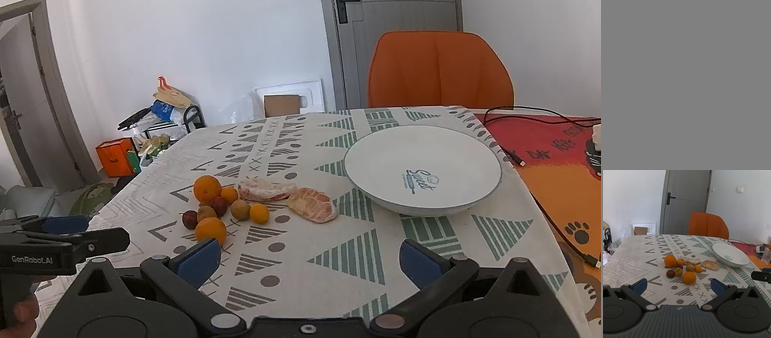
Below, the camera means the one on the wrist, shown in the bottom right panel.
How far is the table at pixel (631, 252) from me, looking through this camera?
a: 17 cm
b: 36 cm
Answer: b
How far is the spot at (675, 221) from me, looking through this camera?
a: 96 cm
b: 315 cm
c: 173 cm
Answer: c
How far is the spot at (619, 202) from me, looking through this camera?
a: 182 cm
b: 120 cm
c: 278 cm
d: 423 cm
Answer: b
